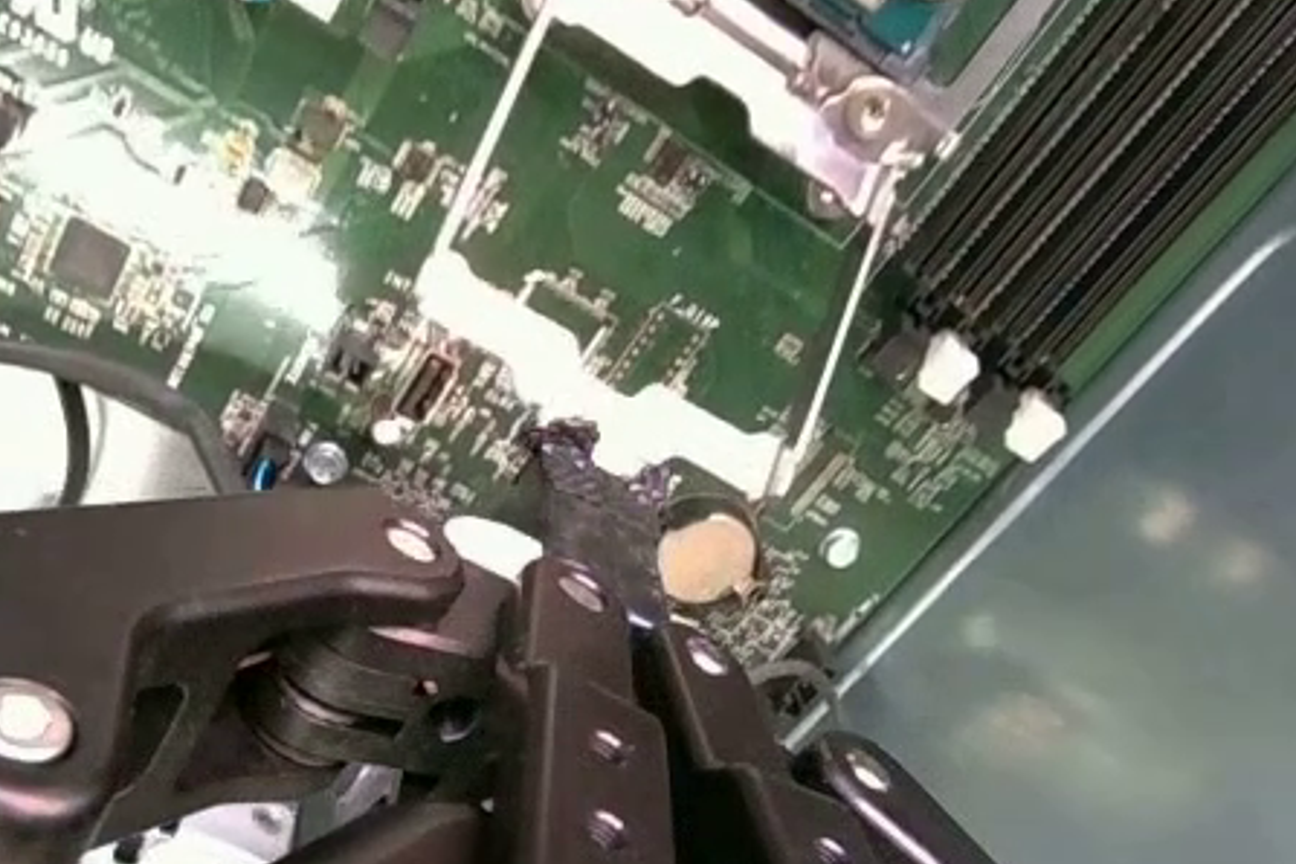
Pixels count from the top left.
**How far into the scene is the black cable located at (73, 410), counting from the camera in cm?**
around 21.0 cm

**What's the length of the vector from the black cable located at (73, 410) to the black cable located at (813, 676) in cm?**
around 14.9 cm

